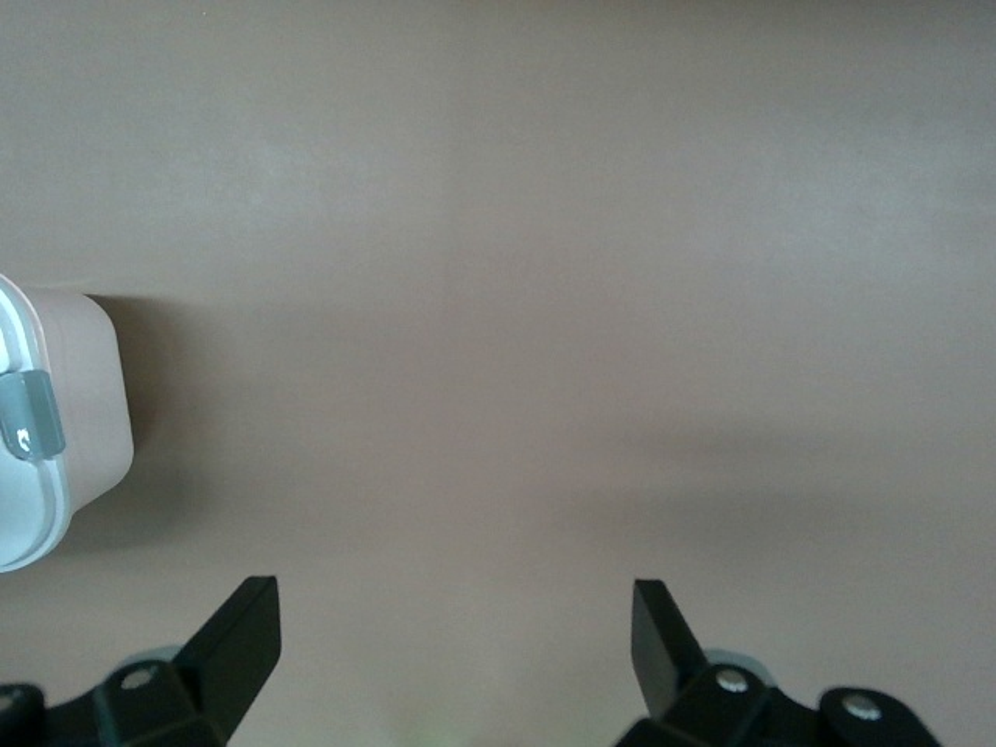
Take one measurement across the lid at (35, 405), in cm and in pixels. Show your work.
True span: about 19.0 cm
Edges: (35, 312), (35, 559)
Span in the image = 559 - 312 = 247 px
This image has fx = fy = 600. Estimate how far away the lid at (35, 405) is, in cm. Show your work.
Depth = focal length * true span / span in the image = 600 * 19.0 / 247 = 46.2 cm
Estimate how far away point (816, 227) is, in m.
0.569
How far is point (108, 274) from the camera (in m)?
0.568
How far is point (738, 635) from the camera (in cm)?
63.7
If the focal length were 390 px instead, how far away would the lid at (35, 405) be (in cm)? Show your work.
Depth = focal length * true span / span in the image = 390 * 19.0 / 247 = 30.0 cm
